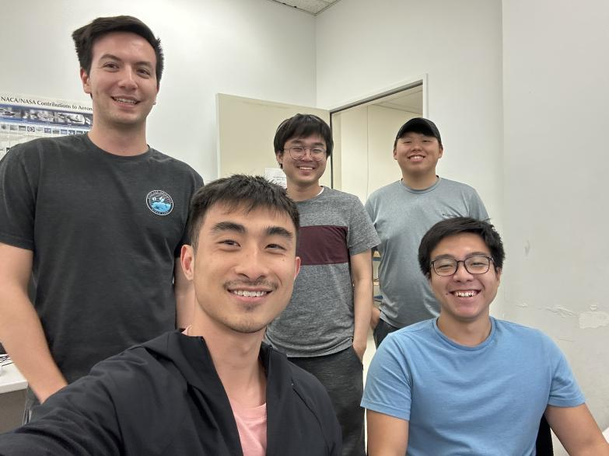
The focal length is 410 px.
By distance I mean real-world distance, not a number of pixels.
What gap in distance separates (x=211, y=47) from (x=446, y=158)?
2199 mm

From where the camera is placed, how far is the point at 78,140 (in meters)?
1.15

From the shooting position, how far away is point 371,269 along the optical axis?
182 cm

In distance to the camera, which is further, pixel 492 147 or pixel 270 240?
pixel 492 147

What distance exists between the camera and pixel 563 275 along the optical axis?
2.11 meters

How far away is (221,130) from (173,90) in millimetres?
500

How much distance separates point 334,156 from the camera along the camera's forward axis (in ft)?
13.9

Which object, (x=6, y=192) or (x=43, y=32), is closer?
(x=6, y=192)

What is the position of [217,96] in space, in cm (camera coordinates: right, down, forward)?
(-74, -111, 347)

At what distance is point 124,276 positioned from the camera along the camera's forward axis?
43.2 inches

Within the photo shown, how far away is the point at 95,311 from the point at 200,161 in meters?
2.61

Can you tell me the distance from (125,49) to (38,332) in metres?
0.78

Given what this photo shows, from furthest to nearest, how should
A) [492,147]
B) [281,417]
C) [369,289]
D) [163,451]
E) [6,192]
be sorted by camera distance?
[492,147], [369,289], [6,192], [281,417], [163,451]

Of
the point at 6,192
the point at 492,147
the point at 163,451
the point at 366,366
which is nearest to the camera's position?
the point at 163,451

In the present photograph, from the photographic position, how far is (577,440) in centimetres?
117

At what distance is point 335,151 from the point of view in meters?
4.30

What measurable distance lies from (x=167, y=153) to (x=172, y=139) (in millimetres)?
129

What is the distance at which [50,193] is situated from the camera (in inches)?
41.4

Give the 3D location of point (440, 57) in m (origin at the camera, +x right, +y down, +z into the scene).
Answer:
(1.00, -1.26, 3.03)

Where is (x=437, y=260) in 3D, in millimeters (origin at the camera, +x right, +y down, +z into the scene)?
(423, 104, 1306)

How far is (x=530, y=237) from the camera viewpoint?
7.32 ft

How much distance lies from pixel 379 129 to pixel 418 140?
334 cm

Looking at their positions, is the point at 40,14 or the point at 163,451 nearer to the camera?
the point at 163,451
